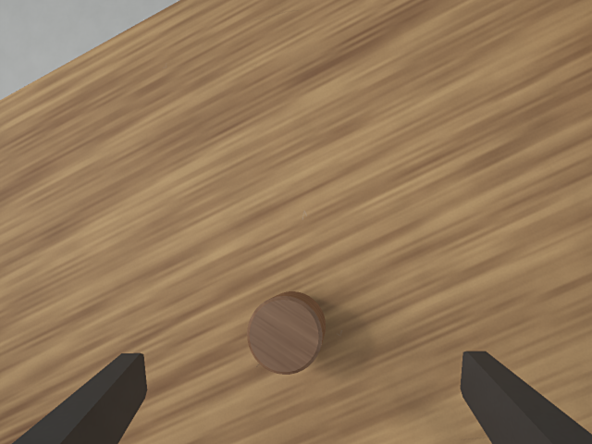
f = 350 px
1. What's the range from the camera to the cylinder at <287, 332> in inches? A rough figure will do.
Roughly 5 in.
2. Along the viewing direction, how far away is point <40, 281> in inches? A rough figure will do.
Close to 7 in.
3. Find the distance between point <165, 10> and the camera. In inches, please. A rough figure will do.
Point <165, 10> sits about 7 in away.
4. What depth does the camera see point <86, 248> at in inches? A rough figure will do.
7 in.
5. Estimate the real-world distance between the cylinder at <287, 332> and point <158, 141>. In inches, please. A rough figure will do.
About 5 in, straight-line.
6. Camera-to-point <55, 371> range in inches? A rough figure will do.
Looks like 7 in.
